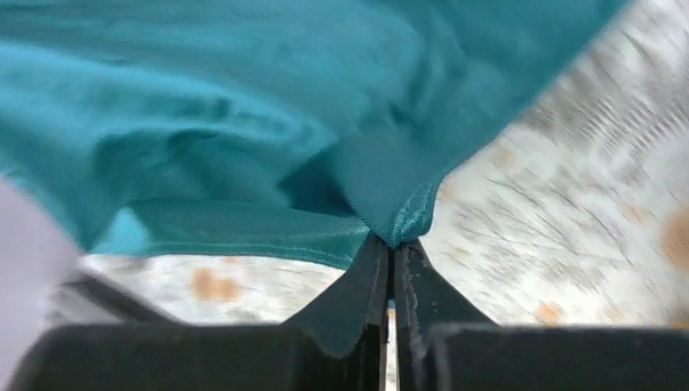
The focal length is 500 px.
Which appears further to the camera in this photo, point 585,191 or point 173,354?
point 585,191

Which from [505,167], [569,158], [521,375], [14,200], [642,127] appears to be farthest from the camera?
[14,200]

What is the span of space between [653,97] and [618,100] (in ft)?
0.079

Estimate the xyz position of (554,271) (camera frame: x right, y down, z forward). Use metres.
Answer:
(0.168, 0.061, 0.380)

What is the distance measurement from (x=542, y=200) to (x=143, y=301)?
0.532m

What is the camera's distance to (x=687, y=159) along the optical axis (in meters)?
0.332

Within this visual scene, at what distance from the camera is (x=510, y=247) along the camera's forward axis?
40.3 cm

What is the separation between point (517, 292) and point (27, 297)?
706mm

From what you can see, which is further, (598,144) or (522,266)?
(522,266)

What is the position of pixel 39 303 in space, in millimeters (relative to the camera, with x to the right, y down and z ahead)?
(-447, 159, 780)

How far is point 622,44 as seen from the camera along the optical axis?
36.4cm

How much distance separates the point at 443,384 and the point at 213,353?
0.61 inches

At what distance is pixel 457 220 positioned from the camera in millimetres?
433

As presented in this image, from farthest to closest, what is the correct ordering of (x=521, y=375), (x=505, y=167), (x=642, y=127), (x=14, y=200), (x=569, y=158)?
(x=14, y=200) > (x=505, y=167) > (x=569, y=158) > (x=642, y=127) > (x=521, y=375)

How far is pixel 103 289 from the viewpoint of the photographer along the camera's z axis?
29.11 inches

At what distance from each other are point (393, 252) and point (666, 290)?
312mm

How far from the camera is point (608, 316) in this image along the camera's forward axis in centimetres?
35.4

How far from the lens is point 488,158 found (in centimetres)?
42.1

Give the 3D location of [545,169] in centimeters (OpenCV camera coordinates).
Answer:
(16.6, -2.1, 39.1)

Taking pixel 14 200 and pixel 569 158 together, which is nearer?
pixel 569 158

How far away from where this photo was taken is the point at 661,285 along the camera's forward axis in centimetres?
33.6

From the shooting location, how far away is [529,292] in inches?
15.36

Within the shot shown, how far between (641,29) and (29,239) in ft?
2.630
